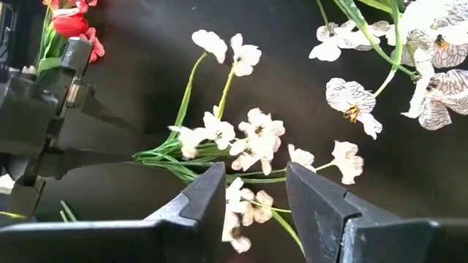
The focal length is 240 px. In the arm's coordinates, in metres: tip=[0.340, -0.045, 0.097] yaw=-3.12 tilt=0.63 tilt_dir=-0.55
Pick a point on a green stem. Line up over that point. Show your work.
Green stem: pixel (276, 216)
Where the gripper would land: (315, 150)
Error right in the image: about -0.032 m
Error up in the image: about -0.061 m
Image right, in the arm's axes = (cos(yaw), sin(yaw)) = (cos(-3.12), sin(-3.12)) = (-1.000, -0.022)
Image up, in the arm's axes = (-sin(yaw), cos(yaw)) = (0.022, -1.000)
Move = error right * image right + error up * image up = -0.032 * (-1.000, -0.022) + (-0.061) * (0.022, -1.000) = (0.031, 0.062) m
Goal = tip + move = (0.340, -0.045) + (0.031, 0.062) = (0.371, 0.017) m
Distance to move = sqrt(0.031^2 + 0.062^2) = 0.069 m
Lined up already (within 0.02 m)? 0.069 >= 0.02, so no
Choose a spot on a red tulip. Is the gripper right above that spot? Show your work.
Red tulip: pixel (70, 23)
Where the gripper would land: (315, 150)
Error right in the image: about -0.312 m
Error up in the image: about 0.157 m
Image right, in the arm's axes = (cos(yaw), sin(yaw)) = (cos(-3.12), sin(-3.12)) = (-1.000, -0.022)
Image up, in the arm's axes = (-sin(yaw), cos(yaw)) = (0.022, -1.000)
Move = error right * image right + error up * image up = -0.312 * (-1.000, -0.022) + 0.157 * (0.022, -1.000) = (0.315, -0.150) m
Goal = tip + move = (0.340, -0.045) + (0.315, -0.150) = (0.655, -0.195) m
Distance to move = sqrt(0.315^2 + (-0.150)^2) = 0.349 m
Lined up (within 0.02 m)? 0.349 >= 0.02, so no
